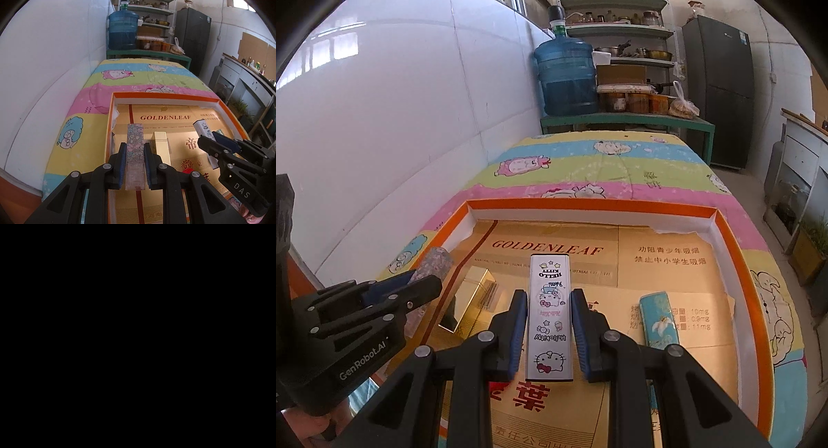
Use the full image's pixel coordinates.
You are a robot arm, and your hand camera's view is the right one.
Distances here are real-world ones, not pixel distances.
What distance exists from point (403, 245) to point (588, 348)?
309mm

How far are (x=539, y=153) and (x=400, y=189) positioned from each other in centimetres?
31.7

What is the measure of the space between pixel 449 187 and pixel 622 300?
1.181 ft

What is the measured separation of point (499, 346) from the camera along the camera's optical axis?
0.247 ft

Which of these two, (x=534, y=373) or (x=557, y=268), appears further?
(x=557, y=268)

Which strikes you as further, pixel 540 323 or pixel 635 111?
pixel 635 111

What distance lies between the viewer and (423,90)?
25.0cm

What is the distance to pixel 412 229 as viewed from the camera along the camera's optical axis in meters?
0.285

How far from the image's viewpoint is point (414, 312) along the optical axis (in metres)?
0.131

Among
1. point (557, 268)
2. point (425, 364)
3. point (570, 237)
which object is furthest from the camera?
point (570, 237)

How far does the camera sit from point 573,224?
23.1cm

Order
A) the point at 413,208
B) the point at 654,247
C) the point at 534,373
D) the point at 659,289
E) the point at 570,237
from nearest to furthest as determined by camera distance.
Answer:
the point at 534,373, the point at 659,289, the point at 654,247, the point at 570,237, the point at 413,208

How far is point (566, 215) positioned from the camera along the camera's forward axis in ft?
0.749

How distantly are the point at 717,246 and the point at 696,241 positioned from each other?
0.024 metres

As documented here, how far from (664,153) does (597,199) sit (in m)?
0.312

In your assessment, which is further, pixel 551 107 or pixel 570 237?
pixel 551 107

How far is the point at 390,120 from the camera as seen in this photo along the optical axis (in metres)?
0.208

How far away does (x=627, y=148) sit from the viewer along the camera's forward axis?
0.420 metres

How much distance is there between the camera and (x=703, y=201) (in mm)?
238

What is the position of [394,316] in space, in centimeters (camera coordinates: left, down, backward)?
(8.4, 4.1, -8.6)

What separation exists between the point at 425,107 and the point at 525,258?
325 millimetres

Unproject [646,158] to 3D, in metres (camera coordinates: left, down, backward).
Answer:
(-0.194, -0.166, -0.369)

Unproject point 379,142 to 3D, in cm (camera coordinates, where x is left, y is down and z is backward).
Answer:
(24.1, -13.9, -20.2)
